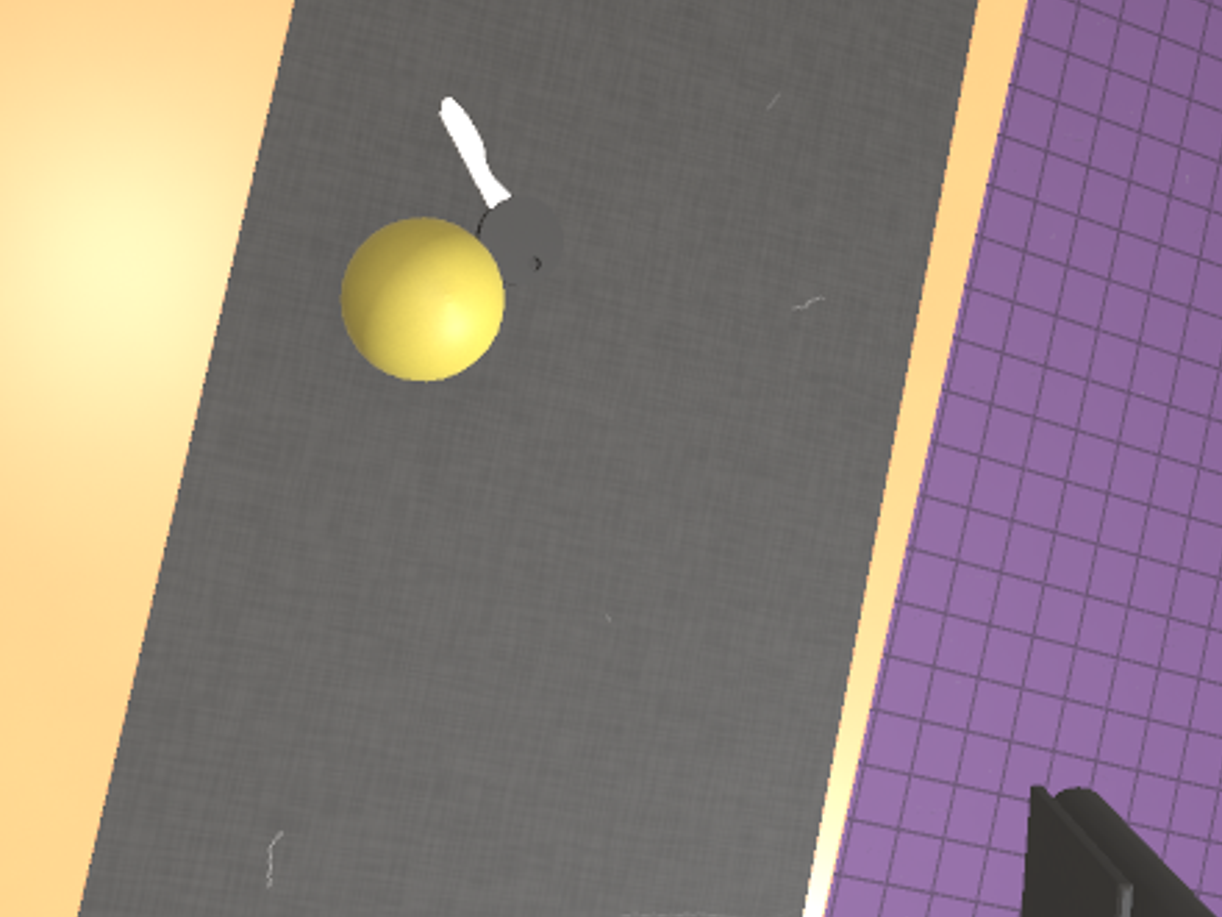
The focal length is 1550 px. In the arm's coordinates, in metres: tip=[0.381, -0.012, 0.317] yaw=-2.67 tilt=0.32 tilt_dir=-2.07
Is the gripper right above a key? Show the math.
Key: pixel (506, 215)
Where the gripper would land: (96, 477)
Gap right in the picture ≈ 0.112 m
Gap up in the picture ≈ 0.070 m
Picture right, in the arm's axes = (cos(yaw), sin(yaw)) = (cos(-2.67), sin(-2.67)) = (-0.891, -0.454)
Picture up, in the arm's axes = (-sin(yaw), cos(yaw)) = (0.454, -0.891)
Move = gap right * picture right + gap up * picture up = 0.112 * (-0.891, -0.454) + 0.070 * (0.454, -0.891) = (-0.068, -0.113) m
Goal = tip + move = (0.381, -0.012) + (-0.068, -0.113) = (0.313, -0.125) m
Length of the move = sqrt((-0.068)^2 + (-0.113)^2) = 0.132 m
Lined up (within 0.02 m)? 0.132 >= 0.02, so no
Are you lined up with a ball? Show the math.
Ball: pixel (423, 298)
Where the gripper would land: (96, 477)
Gap right in the picture ≈ 0.076 m
Gap up in the picture ≈ 0.047 m
Picture right, in the arm's axes = (cos(yaw), sin(yaw)) = (cos(-2.67), sin(-2.67)) = (-0.891, -0.454)
Picture up, in the arm's axes = (-sin(yaw), cos(yaw)) = (0.454, -0.891)
Move = gap right * picture right + gap up * picture up = 0.076 * (-0.891, -0.454) + 0.047 * (0.454, -0.891) = (-0.046, -0.076) m
Goal = tip + move = (0.381, -0.012) + (-0.046, -0.076) = (0.335, -0.088) m
Length of the move = sqrt((-0.046)^2 + (-0.076)^2) = 0.089 m
Lined up (within 0.02 m)? 0.089 >= 0.02, so no
